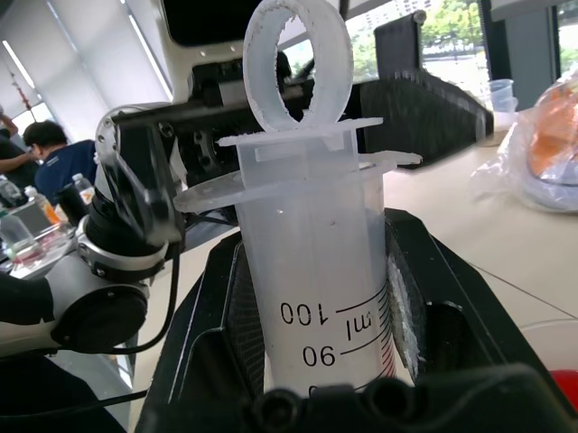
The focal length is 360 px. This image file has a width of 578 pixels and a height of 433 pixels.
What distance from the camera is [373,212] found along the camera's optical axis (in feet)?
0.25

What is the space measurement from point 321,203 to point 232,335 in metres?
0.03

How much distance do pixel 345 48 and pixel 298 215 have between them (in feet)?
0.11

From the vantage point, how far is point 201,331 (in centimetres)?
6.2

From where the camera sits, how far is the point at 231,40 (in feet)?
0.43

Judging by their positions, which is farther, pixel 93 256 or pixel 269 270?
pixel 93 256

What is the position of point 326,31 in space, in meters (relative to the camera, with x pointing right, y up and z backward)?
(0.008, 0.035, -0.067)

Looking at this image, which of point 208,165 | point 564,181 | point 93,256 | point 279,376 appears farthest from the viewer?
point 564,181

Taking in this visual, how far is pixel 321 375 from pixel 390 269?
2.9 centimetres

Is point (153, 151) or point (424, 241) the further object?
point (153, 151)

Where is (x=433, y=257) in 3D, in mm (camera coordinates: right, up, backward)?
(29, -8, -70)

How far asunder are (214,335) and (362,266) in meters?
0.03

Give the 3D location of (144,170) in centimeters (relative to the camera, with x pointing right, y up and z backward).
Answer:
(-3.8, 1.3, -9.7)

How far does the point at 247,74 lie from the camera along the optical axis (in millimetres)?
77

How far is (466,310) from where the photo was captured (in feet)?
0.20

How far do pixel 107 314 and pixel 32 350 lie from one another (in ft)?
0.22

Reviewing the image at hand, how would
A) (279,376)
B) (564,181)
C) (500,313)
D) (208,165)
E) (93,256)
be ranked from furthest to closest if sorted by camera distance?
(564,181) > (93,256) > (208,165) > (279,376) > (500,313)

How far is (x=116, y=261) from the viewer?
0.863 feet

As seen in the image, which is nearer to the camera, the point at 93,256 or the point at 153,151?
the point at 153,151

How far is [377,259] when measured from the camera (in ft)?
0.26

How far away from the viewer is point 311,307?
77 millimetres

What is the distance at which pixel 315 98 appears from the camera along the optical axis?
0.237ft

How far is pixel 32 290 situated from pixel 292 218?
283mm
